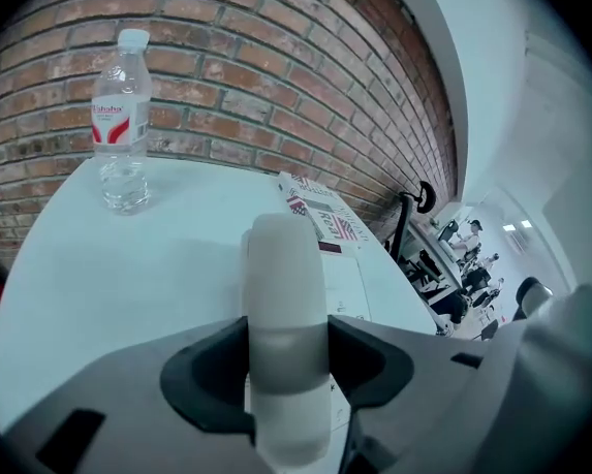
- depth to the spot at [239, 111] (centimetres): 29
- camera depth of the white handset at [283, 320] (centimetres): 7
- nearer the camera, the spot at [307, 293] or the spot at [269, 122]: spot at [307, 293]
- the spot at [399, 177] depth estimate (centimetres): 78
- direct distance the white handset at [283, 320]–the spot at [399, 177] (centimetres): 100
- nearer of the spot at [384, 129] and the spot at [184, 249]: spot at [184, 249]
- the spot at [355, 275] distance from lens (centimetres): 20
